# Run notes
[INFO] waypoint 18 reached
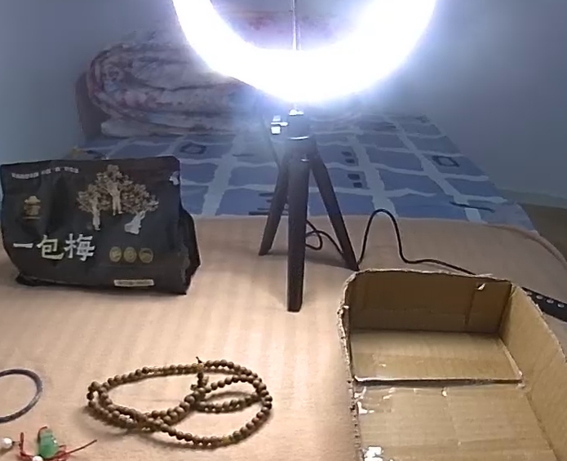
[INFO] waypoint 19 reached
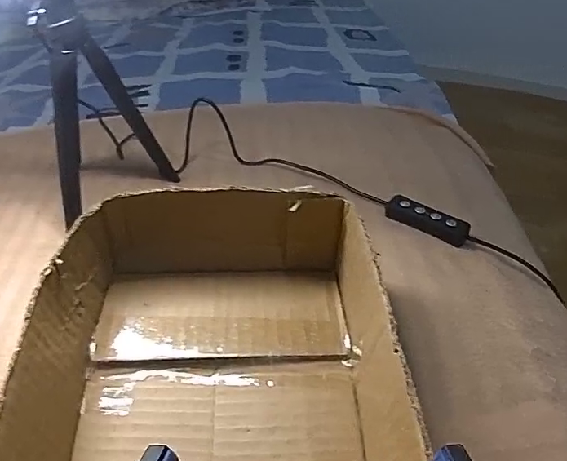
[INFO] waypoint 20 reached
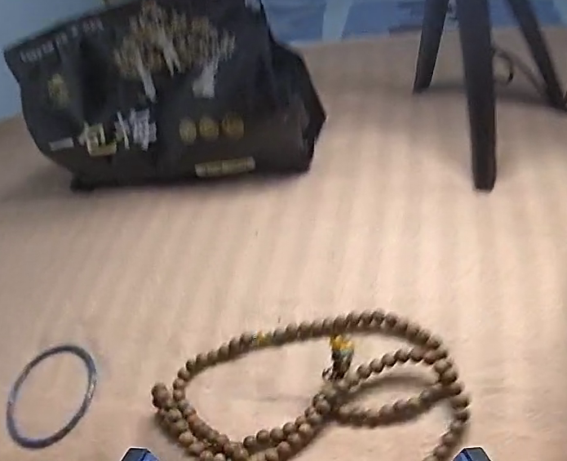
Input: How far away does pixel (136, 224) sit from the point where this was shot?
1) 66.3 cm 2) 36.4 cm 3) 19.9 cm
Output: 2) 36.4 cm
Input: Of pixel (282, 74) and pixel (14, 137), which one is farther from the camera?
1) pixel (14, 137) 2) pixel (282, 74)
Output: 1) pixel (14, 137)
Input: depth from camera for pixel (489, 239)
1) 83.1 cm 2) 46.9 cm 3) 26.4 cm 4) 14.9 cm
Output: 3) 26.4 cm
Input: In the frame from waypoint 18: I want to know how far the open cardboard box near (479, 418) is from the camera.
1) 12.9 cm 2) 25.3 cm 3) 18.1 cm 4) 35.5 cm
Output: 4) 35.5 cm
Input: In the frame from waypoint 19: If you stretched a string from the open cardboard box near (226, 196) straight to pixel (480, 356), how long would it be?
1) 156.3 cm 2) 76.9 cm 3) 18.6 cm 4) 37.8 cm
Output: 3) 18.6 cm
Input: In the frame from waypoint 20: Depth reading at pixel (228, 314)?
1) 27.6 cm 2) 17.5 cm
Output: 1) 27.6 cm
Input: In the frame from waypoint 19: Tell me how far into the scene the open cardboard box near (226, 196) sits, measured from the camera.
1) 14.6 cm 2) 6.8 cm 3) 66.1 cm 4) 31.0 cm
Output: 4) 31.0 cm
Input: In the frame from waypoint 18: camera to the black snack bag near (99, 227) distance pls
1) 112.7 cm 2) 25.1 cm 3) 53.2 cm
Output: 3) 53.2 cm
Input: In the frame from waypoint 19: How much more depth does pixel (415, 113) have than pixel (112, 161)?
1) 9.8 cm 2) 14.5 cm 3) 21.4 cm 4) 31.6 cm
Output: 1) 9.8 cm
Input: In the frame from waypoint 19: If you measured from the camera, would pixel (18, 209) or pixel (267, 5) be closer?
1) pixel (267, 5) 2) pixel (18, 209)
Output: 2) pixel (18, 209)
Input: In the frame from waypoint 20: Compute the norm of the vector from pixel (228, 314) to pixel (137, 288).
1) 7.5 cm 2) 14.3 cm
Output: 1) 7.5 cm
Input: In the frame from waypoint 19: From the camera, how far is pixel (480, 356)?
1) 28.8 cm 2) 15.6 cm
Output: 1) 28.8 cm
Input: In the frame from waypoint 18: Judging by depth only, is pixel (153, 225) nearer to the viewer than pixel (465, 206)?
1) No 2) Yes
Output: 2) Yes
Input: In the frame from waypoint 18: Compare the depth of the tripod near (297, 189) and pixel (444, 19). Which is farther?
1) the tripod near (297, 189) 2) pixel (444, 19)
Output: 2) pixel (444, 19)
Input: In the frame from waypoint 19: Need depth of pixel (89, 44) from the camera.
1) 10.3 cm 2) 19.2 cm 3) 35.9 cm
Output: 3) 35.9 cm
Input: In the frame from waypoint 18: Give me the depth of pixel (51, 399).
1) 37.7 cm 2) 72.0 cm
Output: 1) 37.7 cm
